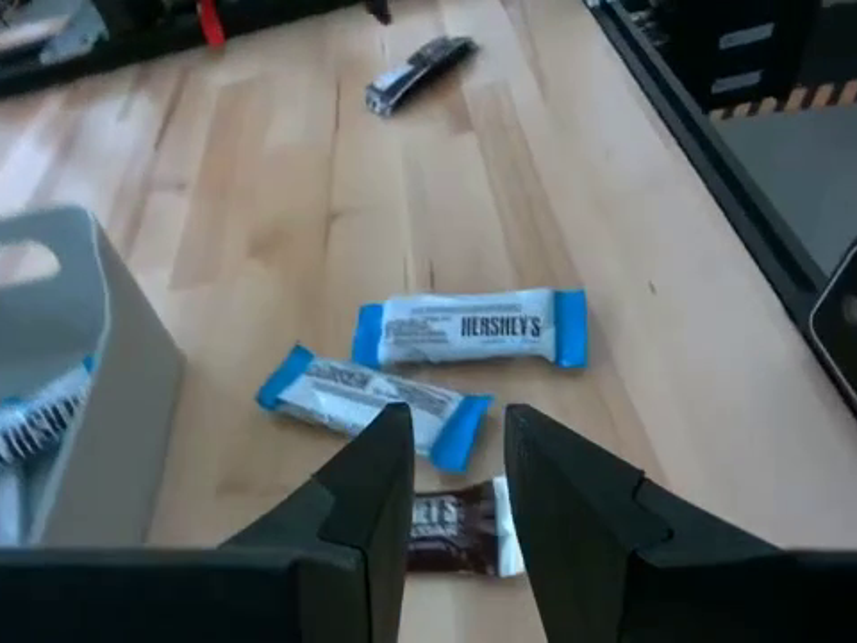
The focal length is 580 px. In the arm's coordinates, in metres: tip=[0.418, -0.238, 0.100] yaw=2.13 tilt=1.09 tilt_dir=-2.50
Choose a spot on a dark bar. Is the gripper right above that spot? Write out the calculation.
Dark bar: at (454, 529)
Going straight down, the gripper lands at: (494, 591)
Gap right in the image ≈ -0.011 m
Gap up in the image ≈ 0.016 m
Image right, in the arm's axes = (cos(yaw), sin(yaw)) = (cos(2.13), sin(2.13)) = (-0.531, 0.848)
Image up, in the arm's axes = (-sin(yaw), cos(yaw)) = (-0.848, -0.531)
Move = gap right × image right + gap up × image up = -0.011 × (-0.531, 0.848) + 0.016 × (-0.848, -0.531) = (-0.008, -0.018) m
Target = tip + move = (0.418, -0.238) + (-0.008, -0.018) = (0.410, -0.256) m
Distance to move = √((-0.008)² + (-0.018)²) = 0.01970 m
Lined up (within 0.02 m)? 0.01970 < 0.02, so yes
